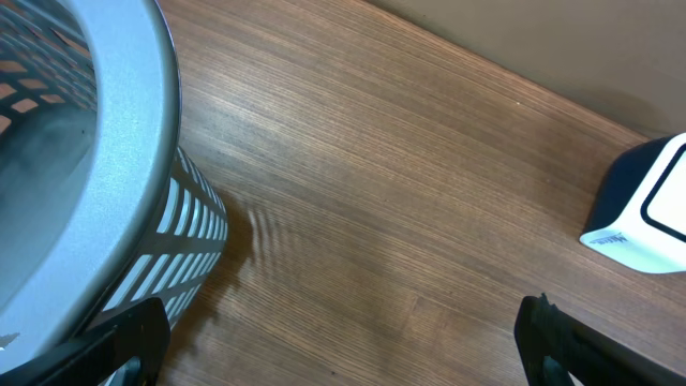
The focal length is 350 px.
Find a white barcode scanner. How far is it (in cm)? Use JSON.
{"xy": [635, 231], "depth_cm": 32.1}
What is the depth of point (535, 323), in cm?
8.6
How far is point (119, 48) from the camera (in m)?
0.089
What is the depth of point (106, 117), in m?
0.086
